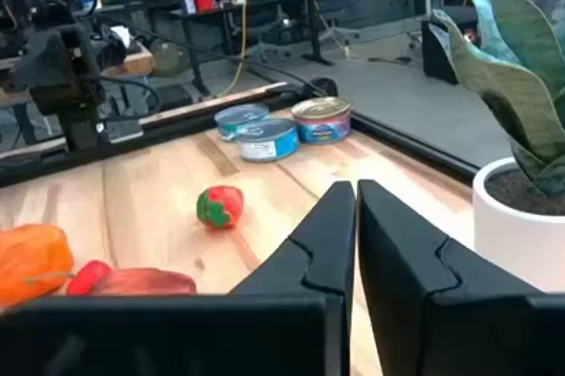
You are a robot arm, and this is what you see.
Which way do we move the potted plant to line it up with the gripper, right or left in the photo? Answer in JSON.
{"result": "left"}
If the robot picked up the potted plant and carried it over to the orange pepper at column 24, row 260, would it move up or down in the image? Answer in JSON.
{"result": "down"}
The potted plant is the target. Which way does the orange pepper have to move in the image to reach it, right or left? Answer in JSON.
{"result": "right"}
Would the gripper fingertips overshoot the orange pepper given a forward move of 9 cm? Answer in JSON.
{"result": false}
